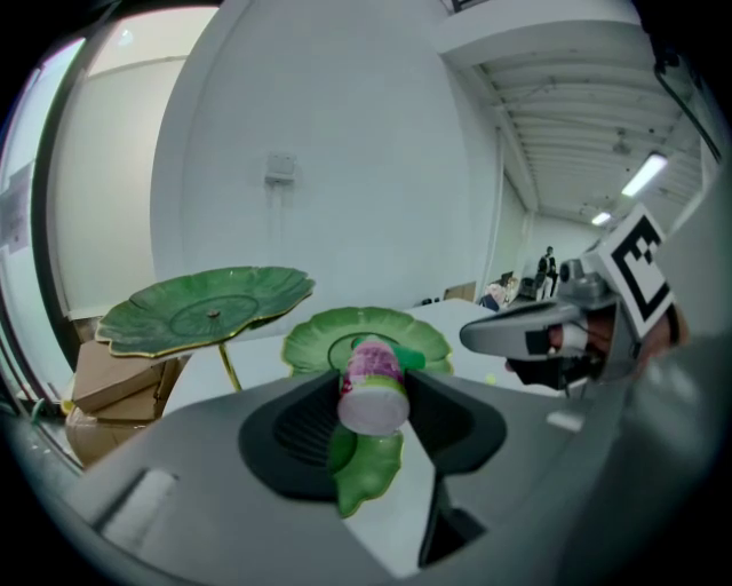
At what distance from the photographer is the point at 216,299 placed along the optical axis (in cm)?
13.4

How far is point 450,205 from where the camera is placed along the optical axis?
94.3 centimetres

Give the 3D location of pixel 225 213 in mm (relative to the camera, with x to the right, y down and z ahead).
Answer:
(-387, -200, 375)

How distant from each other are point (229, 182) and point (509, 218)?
12.150 feet

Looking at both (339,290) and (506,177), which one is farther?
(506,177)

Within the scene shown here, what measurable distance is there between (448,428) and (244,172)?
61.6cm

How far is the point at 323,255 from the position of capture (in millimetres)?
587

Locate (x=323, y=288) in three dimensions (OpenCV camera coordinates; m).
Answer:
(-0.161, 0.009, 0.621)

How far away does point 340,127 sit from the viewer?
470mm

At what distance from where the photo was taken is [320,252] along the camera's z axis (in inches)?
22.79

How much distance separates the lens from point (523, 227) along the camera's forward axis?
3.288 metres

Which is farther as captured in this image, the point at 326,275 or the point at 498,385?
the point at 326,275

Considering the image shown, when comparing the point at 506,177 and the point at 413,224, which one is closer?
the point at 413,224

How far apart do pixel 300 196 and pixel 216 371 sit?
1.757ft

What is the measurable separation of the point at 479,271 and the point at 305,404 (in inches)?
73.46

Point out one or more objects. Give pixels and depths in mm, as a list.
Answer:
- bottle [374,374]: 85 mm
- dish [305,340]: 212 mm

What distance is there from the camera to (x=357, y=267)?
68.2 centimetres

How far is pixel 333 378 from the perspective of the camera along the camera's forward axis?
0.277 ft
